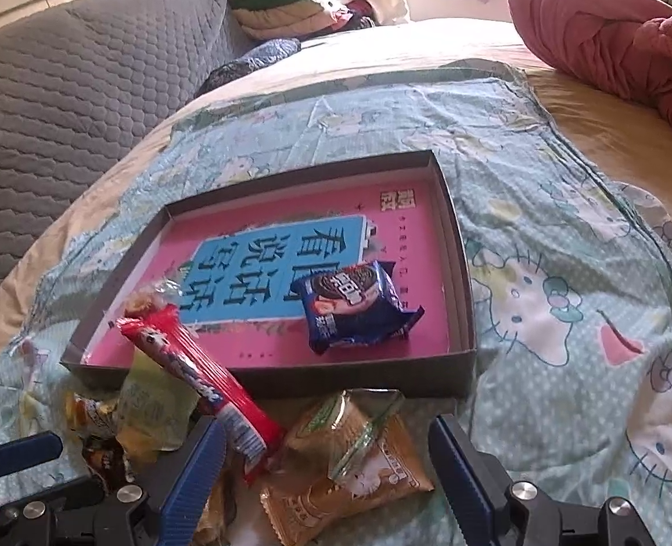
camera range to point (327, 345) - 185 millimeters.
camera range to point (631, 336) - 154 millimeters.
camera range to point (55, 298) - 356 millimeters.
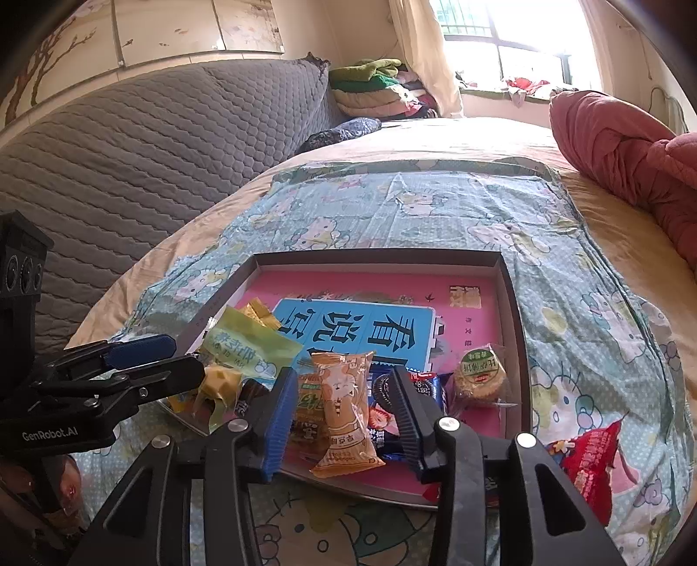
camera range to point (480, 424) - 143 millimeters.
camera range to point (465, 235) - 317 millimeters.
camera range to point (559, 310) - 196 millimeters.
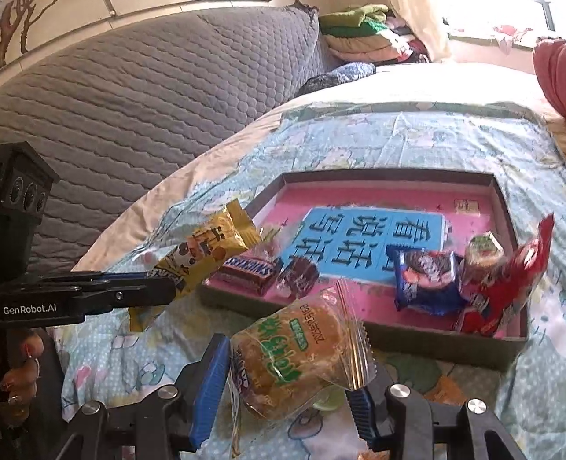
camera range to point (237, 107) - 926 millimeters.
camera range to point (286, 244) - 280 millimeters.
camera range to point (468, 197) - 266 millimeters.
